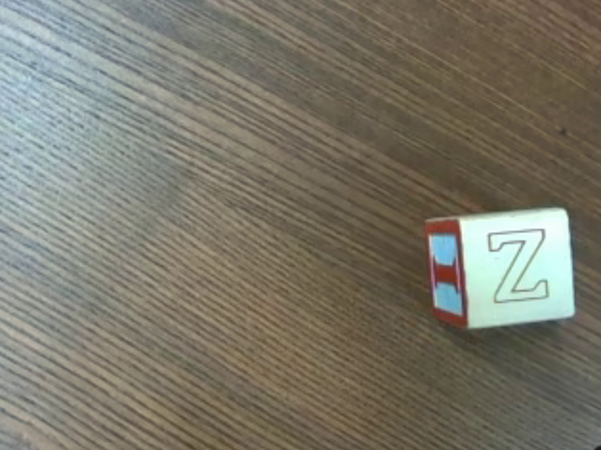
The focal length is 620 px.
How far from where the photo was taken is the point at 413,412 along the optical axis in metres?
0.192

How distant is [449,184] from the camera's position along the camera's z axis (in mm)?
195

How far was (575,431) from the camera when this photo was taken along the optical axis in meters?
0.198

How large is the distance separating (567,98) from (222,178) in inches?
4.41

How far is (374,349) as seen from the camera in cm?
19.1

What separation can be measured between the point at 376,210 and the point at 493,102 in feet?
0.165

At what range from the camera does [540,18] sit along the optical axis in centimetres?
20.0

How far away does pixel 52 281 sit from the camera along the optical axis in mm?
181

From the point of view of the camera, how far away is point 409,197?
0.193 m

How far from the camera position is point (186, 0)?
18.8 cm

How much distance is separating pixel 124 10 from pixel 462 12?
0.338 feet

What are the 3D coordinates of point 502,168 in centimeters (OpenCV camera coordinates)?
(6.3, -1.7, 19.7)

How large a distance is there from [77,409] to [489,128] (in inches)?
6.01

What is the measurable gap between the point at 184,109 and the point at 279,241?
49 mm

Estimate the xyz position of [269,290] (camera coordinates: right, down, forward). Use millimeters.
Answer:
(-9, 20, 188)

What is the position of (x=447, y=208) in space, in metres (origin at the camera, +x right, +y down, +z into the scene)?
(0.046, -0.005, 0.195)

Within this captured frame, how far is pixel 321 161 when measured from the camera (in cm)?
19.1

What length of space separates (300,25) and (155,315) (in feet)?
0.321
